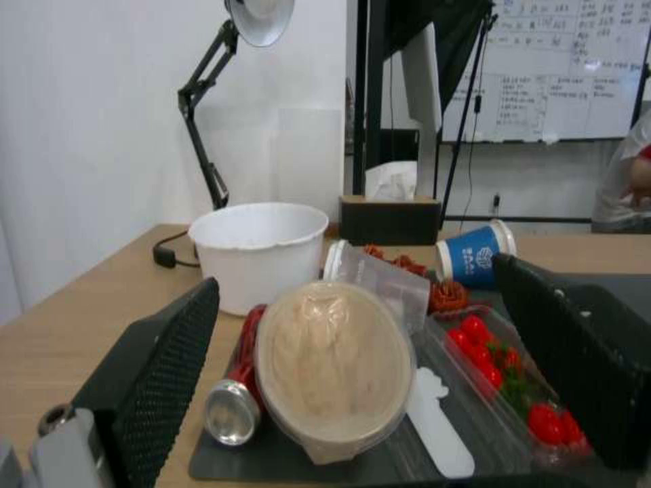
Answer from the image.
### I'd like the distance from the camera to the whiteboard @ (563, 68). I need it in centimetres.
Roughly 243.0 cm from the viewpoint.

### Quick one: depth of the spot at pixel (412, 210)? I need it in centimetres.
That's 74.1 cm.

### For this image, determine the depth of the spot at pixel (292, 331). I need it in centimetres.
It's roughly 36.9 cm from the lens.

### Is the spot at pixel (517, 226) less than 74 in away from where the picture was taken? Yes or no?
no

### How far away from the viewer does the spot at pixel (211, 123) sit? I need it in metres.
Close to 0.811 m.

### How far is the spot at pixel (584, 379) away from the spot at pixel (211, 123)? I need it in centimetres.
That's roughly 85.0 cm.

